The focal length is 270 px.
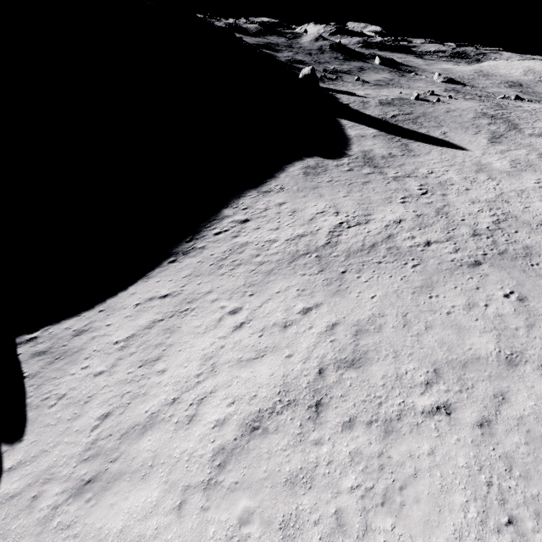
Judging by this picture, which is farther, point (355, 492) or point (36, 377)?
point (36, 377)

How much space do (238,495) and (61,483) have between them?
5.19 m

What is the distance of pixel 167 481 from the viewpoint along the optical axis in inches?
308

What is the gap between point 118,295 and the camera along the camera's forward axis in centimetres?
1429

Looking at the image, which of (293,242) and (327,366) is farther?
(293,242)

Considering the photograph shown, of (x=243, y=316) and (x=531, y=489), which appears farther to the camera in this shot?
(x=243, y=316)

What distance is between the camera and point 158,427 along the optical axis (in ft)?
29.8

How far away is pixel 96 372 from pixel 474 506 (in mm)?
12869

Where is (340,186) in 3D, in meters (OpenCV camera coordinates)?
(6.28, -7.58, 24.38)

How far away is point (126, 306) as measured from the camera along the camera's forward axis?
45.1 feet

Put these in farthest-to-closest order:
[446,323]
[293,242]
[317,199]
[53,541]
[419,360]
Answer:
[317,199]
[293,242]
[446,323]
[419,360]
[53,541]

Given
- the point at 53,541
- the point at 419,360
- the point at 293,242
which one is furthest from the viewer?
the point at 293,242

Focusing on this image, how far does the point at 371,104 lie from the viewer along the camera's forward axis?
161 ft

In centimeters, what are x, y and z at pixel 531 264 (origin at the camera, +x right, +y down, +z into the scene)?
(1430, -35, 1488)

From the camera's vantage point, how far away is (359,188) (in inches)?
953

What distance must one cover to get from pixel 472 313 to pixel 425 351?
347 centimetres

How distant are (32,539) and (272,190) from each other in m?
22.7

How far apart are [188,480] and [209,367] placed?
12.1 ft

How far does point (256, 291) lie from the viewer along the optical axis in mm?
14242

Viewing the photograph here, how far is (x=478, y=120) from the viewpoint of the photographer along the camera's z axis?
139 feet

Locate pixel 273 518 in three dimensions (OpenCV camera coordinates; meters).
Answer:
(0.08, 6.39, 6.99)

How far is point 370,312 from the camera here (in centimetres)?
1255

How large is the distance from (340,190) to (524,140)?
30408 millimetres
